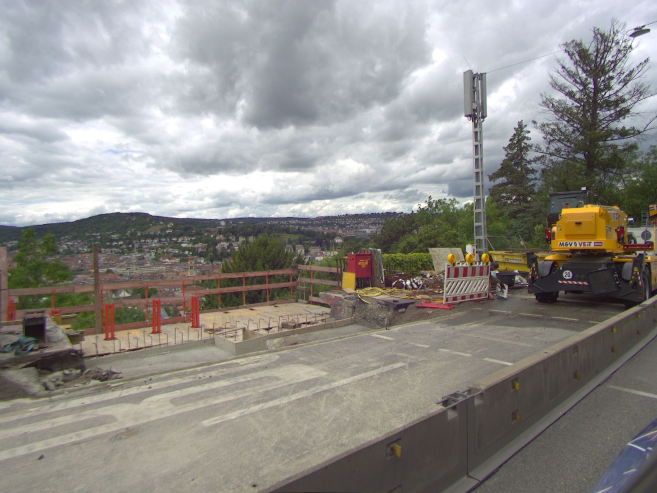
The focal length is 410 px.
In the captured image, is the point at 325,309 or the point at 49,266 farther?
the point at 49,266

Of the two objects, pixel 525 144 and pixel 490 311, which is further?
pixel 525 144

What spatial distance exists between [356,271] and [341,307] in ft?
4.49

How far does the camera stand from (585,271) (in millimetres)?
9930

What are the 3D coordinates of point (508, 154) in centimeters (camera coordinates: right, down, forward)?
(1638, -808, 3768)

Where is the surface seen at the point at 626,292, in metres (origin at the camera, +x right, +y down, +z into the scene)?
(6.64, 0.98, 9.36)

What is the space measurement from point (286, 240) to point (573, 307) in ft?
46.6

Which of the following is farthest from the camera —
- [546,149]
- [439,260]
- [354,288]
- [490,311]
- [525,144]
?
[525,144]

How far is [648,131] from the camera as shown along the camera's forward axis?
1154 inches

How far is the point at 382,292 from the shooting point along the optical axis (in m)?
11.6

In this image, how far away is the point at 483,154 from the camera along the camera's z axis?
19.0 metres

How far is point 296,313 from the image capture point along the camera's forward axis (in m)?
12.3

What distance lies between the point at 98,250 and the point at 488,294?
10.1 metres

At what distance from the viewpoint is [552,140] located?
32.5m

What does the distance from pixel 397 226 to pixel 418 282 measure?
173 feet

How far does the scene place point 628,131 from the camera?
1151 inches

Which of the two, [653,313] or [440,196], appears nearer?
[653,313]

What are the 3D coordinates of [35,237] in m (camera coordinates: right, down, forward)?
(-14.20, -0.43, 19.24)

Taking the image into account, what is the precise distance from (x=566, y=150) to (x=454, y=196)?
22018mm

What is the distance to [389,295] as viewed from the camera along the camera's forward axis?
1139 centimetres

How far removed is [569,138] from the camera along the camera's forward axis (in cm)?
3130

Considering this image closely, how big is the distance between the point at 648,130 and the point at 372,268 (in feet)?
92.2

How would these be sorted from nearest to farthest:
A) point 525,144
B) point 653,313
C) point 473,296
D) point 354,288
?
1. point 653,313
2. point 473,296
3. point 354,288
4. point 525,144
